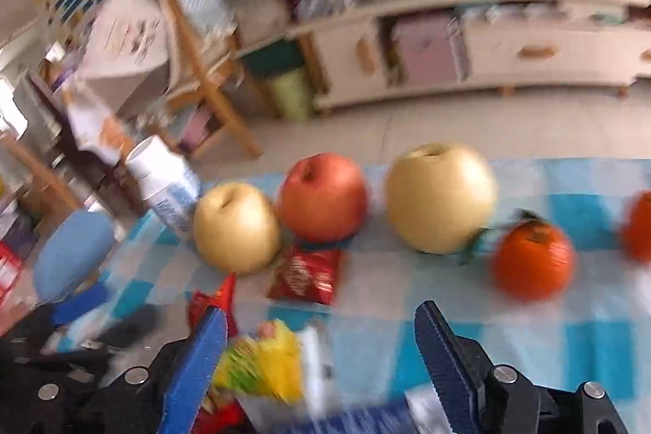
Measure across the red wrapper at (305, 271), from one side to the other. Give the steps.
Physical size ≈ 3.7 cm
Edge pixels: (302, 300), (308, 250)
Size in the image = sqrt((308 - 302)^2 + (300 - 250)^2) = 50 px
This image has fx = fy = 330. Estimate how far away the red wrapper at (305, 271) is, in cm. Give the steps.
Distance from the camera = focal length * physical size / size in the image = 330 * 3.7 / 50 = 24.4 cm
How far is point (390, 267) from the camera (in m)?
0.234
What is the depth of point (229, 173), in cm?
141.5
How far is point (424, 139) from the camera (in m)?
1.057
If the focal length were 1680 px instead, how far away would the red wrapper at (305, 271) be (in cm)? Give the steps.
Distance from the camera = focal length * physical size / size in the image = 1680 * 3.7 / 50 = 124.3 cm
